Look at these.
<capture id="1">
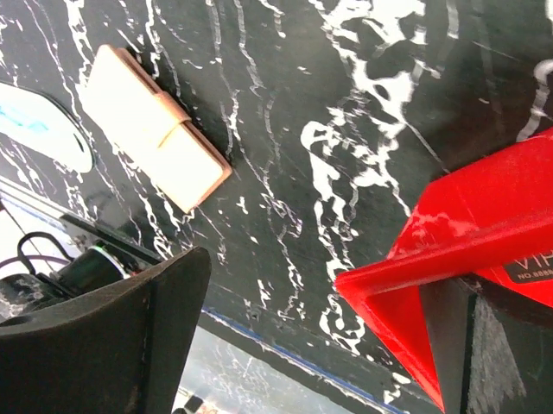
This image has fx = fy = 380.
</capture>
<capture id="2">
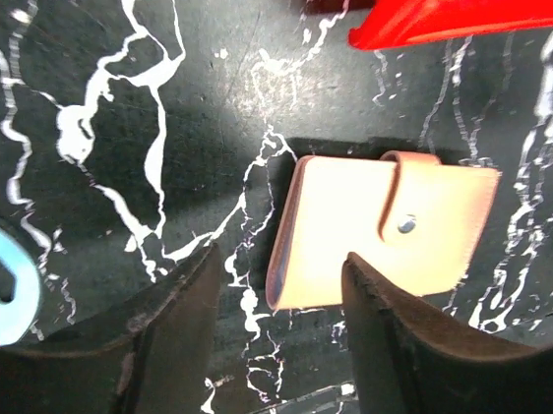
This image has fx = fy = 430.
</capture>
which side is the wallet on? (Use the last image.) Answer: right
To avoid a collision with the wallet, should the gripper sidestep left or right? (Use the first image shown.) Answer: right
